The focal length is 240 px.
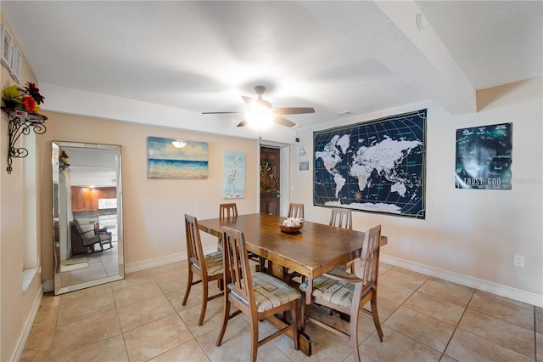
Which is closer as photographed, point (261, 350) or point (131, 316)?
point (261, 350)

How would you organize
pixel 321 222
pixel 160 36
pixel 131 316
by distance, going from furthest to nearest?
1. pixel 321 222
2. pixel 131 316
3. pixel 160 36

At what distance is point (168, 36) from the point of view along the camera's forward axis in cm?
177

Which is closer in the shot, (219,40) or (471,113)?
(219,40)

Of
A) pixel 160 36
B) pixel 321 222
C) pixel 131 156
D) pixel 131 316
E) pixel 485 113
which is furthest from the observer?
pixel 321 222

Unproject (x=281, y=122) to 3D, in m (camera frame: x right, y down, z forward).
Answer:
(0.12, -0.72, 2.92)

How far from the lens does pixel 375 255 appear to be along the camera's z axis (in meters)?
1.80

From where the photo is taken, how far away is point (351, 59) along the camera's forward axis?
2111 millimetres

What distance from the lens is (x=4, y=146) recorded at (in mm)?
1618

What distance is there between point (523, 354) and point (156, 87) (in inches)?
164

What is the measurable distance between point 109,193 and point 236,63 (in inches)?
94.2

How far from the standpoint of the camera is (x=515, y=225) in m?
2.59

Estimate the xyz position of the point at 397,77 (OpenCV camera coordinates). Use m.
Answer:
(1.32, -1.08, 2.47)

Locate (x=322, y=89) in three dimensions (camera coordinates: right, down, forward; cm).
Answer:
(61, -109, 280)

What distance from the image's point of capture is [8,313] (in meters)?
1.62

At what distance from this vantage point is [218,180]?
4.18 m

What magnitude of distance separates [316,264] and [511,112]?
2.91 metres

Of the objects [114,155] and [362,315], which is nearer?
[362,315]

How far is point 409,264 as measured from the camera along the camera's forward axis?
3398mm

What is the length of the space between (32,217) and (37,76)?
58.3 inches

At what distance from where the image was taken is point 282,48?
6.32 ft

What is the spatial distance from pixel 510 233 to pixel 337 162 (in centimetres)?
237

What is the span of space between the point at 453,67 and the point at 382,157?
1.62 metres
